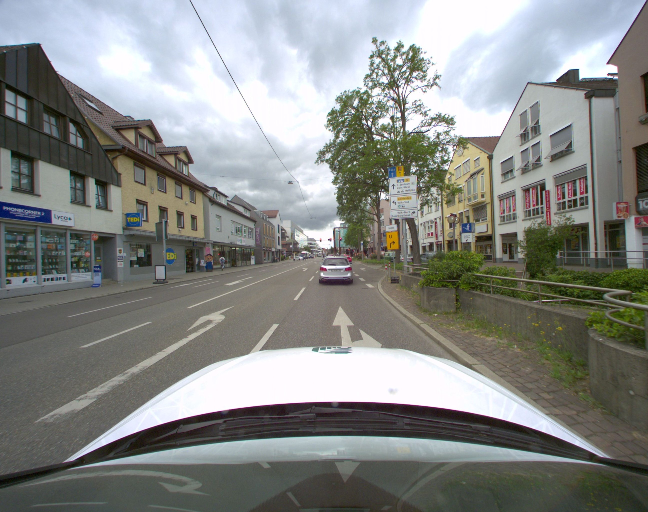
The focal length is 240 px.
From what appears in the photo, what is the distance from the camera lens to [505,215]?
25.5 metres

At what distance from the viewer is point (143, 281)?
1667 centimetres

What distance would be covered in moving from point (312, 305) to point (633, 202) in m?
17.2

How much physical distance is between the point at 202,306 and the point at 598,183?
24333mm

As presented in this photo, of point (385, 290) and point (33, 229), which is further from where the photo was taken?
point (33, 229)

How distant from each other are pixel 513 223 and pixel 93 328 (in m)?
30.0

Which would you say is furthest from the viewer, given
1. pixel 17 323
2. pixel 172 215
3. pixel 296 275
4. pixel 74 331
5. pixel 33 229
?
pixel 172 215

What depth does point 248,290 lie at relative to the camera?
35.2ft

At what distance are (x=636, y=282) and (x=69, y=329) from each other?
1891 centimetres

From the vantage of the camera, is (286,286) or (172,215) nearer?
(286,286)

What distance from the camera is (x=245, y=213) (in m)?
40.7

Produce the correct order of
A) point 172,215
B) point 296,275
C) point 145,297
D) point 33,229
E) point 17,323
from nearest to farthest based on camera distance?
point 17,323, point 145,297, point 33,229, point 296,275, point 172,215

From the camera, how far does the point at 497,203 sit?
2571cm

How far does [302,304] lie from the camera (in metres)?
7.52

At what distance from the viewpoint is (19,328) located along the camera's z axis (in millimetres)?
5774

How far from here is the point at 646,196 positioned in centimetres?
1182

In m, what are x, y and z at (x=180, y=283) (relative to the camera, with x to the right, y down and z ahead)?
(-9.67, 1.87, 15.85)

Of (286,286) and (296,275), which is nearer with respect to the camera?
(286,286)

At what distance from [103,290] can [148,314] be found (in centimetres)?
885

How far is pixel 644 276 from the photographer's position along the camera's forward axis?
9844 millimetres

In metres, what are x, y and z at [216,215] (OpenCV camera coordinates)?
(-13.71, -4.71, 29.77)

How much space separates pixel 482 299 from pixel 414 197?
952 centimetres

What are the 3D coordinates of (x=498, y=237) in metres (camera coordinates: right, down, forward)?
(18.07, -1.77, 25.76)
